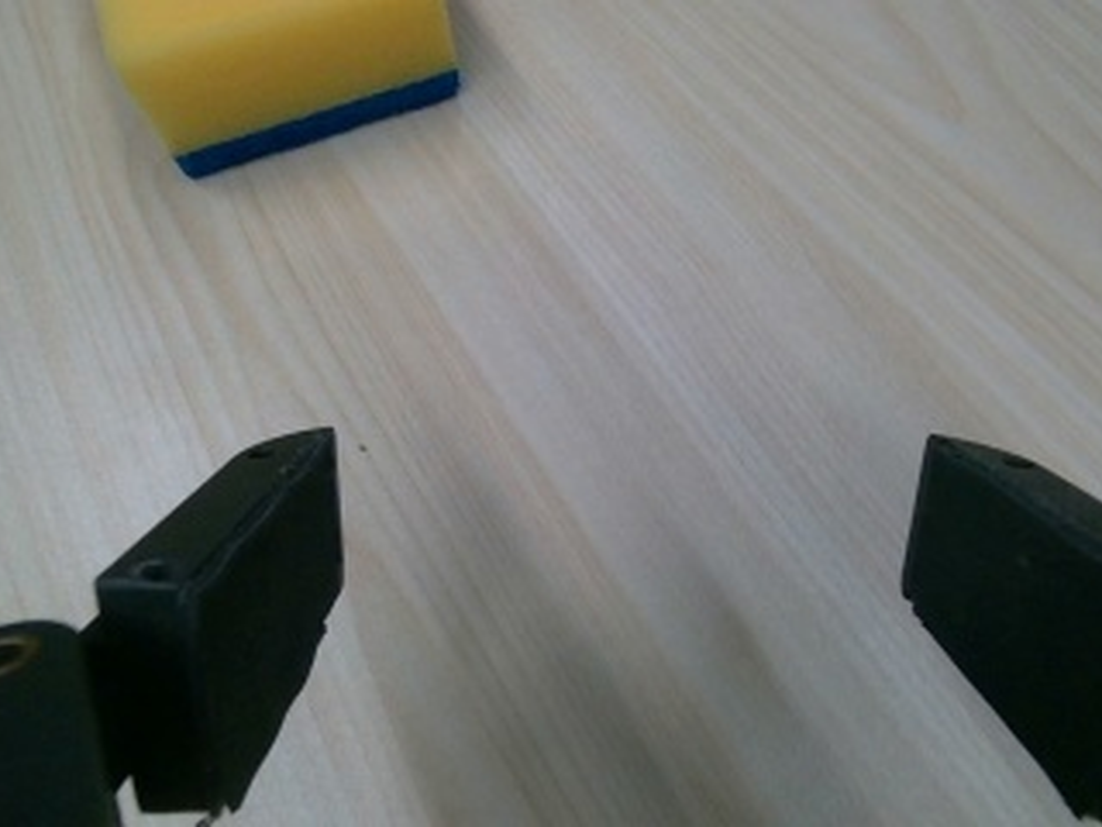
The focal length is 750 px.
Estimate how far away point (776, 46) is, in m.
0.187
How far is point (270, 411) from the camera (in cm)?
15.2
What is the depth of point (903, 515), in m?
0.142
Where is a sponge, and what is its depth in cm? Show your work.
Position in the image: (253, 77)
Edge pixels: (132, 89), (456, 89)
Apparent size = 456 - 132 = 324 px
Actual size ~ 6.9 cm
Distance = focal length * actual size / apparent size = 750 * 6.9 / 324 = 16.0 cm
